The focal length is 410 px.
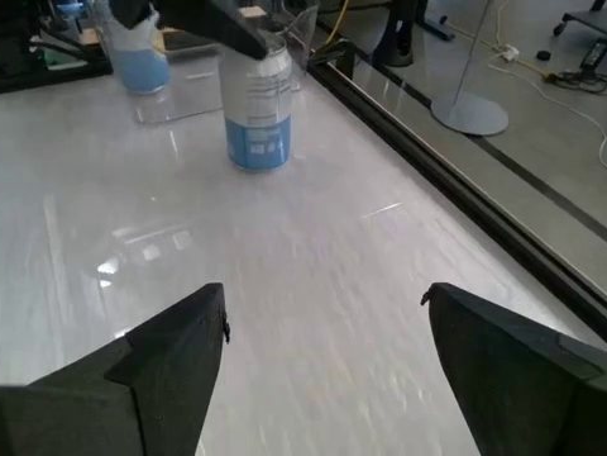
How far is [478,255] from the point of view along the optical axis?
1.194 ft

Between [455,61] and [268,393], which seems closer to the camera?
[268,393]

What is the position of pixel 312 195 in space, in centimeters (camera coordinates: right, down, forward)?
(0.9, -3.2, 40.8)

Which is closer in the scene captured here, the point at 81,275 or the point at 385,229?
the point at 81,275

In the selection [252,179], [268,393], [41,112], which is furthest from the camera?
[41,112]

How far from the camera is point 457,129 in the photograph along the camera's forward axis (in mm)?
2196

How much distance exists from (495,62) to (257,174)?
297.6cm

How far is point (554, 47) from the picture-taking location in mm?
3082

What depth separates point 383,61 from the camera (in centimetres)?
275.9

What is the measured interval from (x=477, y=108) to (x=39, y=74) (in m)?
2.32

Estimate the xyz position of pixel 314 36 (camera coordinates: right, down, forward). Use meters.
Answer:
(0.015, -0.280, 0.605)

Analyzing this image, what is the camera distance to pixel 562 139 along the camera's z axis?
7.233ft

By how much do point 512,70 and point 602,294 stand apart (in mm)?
2939

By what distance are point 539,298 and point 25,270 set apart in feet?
1.36

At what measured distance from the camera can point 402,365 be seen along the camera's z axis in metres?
0.29

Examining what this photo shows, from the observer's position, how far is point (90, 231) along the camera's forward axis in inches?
14.09

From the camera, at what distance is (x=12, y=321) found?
0.29m
